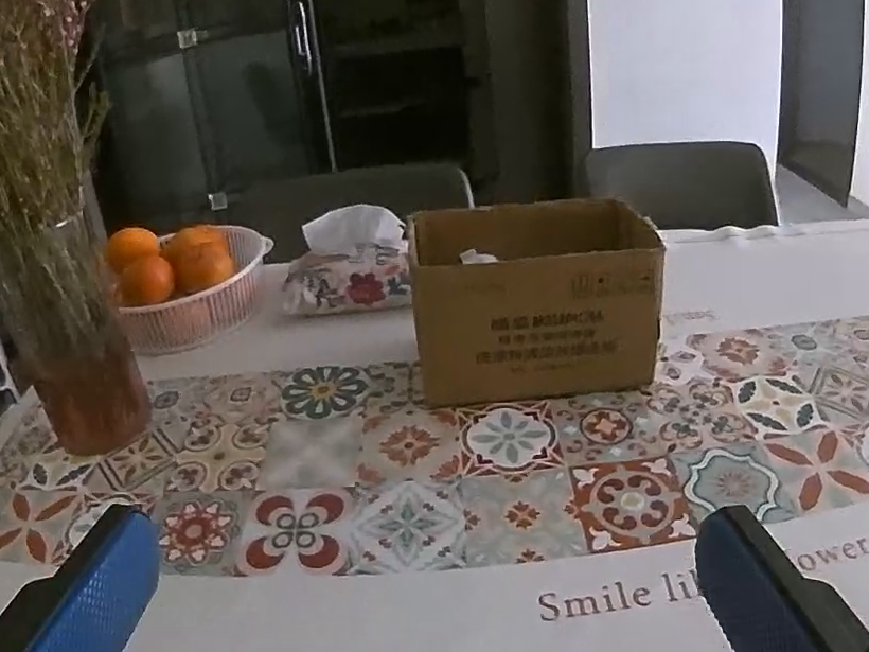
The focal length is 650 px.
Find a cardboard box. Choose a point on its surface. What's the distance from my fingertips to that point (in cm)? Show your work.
Where the fingertips would meet: at (425, 495), depth ≈ 13.1 cm
Cardboard box: at (572, 296), depth ≈ 57.2 cm
Forward = object depth - fingertip depth = 57.2 - 13.1 = 44.1 cm
Right of the fingertips ≈ 13.0 cm
Down from the fingertips ≈ -6.1 cm
Straight-line distance = √(forward² + right² + down²) = √(44.1² + 13.0² + (-6.1)²) = 46.4 cm
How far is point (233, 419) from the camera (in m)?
0.654
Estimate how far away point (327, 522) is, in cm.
51.9
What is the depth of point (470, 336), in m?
0.591
